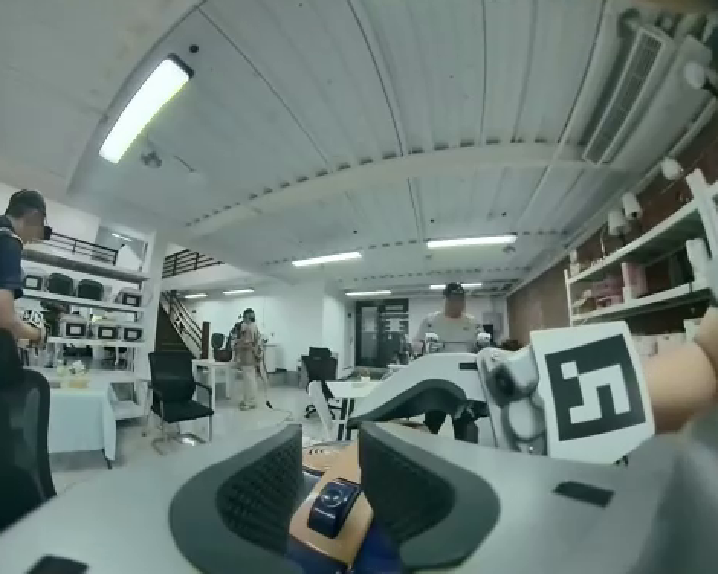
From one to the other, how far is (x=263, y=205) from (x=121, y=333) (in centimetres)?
222.2

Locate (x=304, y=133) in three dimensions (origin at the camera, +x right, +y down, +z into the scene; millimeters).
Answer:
(-426, -1320, 1771)

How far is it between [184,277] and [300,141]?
422.3 cm

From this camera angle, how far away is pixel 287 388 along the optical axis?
4226mm

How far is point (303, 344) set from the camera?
437.0cm

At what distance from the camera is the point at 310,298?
4523 millimetres

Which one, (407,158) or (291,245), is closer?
(407,158)

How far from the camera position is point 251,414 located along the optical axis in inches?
106.50

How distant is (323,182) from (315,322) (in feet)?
9.23

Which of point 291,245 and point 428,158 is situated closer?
point 428,158

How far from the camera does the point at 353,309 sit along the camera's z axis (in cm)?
501.8

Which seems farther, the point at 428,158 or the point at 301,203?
the point at 301,203

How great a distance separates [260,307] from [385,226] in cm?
302.9

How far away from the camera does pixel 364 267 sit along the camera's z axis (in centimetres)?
490.8

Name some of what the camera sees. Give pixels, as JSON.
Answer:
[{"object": "lid button", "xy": [336, 504]}]

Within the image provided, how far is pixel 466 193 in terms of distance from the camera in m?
2.56

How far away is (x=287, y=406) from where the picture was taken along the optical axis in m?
3.22

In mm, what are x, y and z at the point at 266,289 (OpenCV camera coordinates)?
(-1955, 21, 4655)
